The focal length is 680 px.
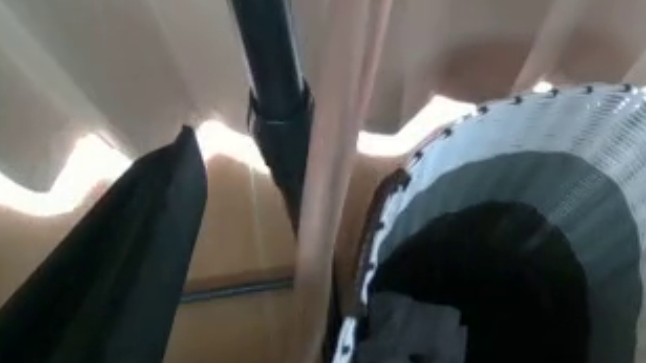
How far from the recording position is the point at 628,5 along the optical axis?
2.915ft

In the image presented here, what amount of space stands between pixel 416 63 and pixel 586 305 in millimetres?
402

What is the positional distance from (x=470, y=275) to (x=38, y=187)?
24.20 inches

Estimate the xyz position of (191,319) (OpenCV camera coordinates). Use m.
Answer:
(-0.181, 0.195, 0.996)

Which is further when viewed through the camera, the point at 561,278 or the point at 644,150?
the point at 561,278

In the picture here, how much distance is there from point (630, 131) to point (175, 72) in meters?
0.529

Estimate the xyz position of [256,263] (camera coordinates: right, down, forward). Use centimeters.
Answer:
(-9.1, 11.8, 100.7)

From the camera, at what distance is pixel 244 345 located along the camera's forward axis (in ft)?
3.215

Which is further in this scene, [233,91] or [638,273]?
[233,91]

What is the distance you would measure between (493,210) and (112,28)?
519 mm

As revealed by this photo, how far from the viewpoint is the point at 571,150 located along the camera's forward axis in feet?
2.574

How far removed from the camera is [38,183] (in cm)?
98.4

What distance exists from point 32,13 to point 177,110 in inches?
10.65

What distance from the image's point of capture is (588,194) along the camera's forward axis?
2.693 ft

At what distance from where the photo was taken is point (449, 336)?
0.953 metres

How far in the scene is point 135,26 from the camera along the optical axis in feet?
2.426

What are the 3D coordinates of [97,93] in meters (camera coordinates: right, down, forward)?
(-0.262, -0.104, 0.849)

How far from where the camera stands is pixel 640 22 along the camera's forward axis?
92.3cm

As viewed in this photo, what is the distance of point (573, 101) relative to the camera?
0.705 m

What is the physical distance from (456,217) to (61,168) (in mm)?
549
